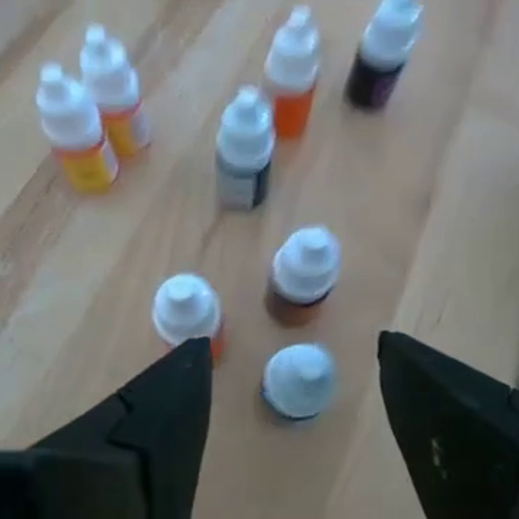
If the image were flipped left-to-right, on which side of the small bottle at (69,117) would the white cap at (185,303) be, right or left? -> left
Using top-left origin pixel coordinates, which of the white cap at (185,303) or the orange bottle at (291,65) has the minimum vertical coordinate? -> the orange bottle
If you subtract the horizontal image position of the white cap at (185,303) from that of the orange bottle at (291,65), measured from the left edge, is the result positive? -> yes
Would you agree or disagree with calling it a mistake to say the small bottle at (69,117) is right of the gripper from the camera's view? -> agree
